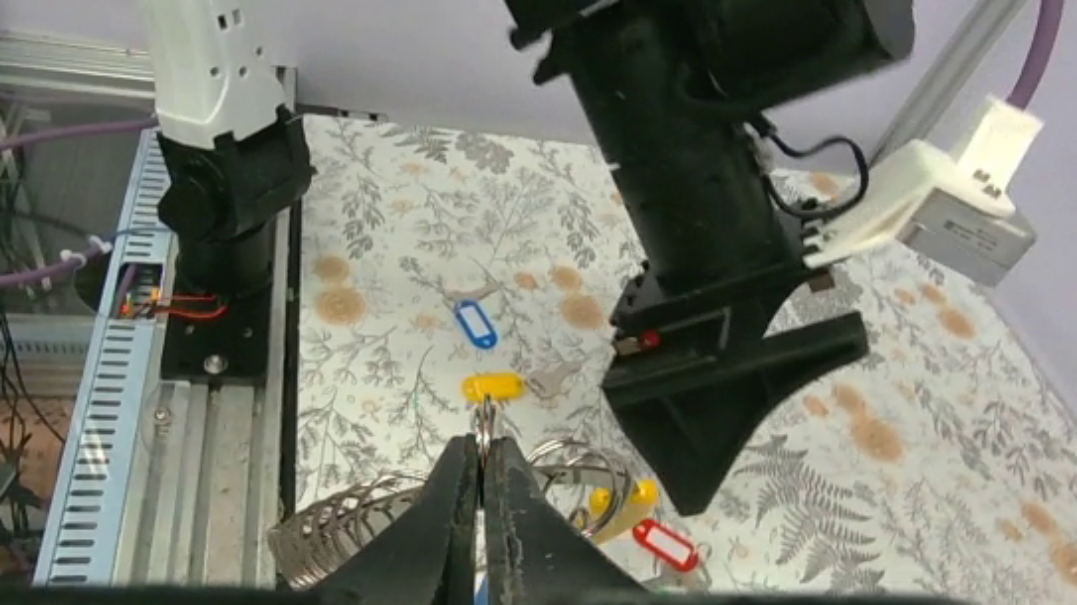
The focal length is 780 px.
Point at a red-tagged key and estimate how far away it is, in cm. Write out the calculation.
Pixel: (651, 534)
Opposite edges: (638, 525), (697, 565)
Size in the image = √((697 − 638)² + (565 − 525)²) = 71 px
Physical size ≈ 4.7 cm
Depth = focal length × physical size ÷ size in the image = 780 × 4.7 ÷ 71 = 51.6 cm
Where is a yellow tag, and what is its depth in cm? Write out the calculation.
Pixel: (502, 385)
Opposite edges: (464, 389), (522, 385)
Size in the image = √((522 − 464)² + (389 − 385)²) = 58 px
Physical size ≈ 4.4 cm
Depth = focal length × physical size ÷ size in the image = 780 × 4.4 ÷ 58 = 59.2 cm
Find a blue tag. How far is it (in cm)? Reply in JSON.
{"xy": [471, 316], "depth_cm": 62.0}
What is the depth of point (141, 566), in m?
0.44
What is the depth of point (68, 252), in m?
0.56
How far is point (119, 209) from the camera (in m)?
0.62
